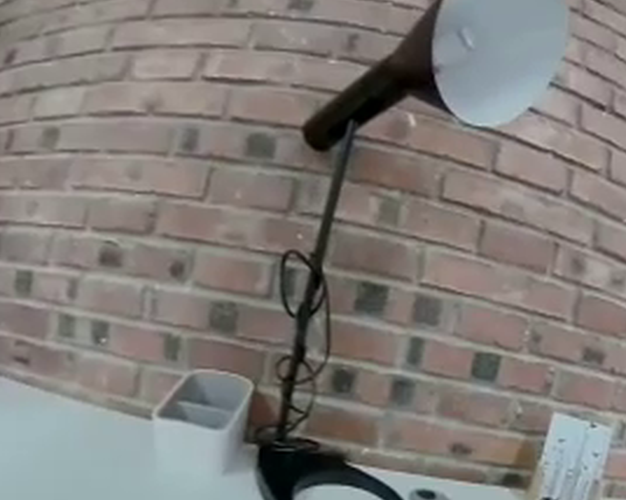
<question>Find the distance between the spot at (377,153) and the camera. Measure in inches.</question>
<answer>19 in.</answer>
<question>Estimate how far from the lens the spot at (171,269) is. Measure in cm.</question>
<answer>49 cm.</answer>
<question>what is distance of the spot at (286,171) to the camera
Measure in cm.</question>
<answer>50 cm.</answer>
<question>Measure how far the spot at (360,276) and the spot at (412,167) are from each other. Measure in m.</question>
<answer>0.16 m.</answer>
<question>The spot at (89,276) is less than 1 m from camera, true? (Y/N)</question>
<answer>Y.</answer>
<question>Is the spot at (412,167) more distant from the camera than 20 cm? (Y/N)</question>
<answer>Y.</answer>
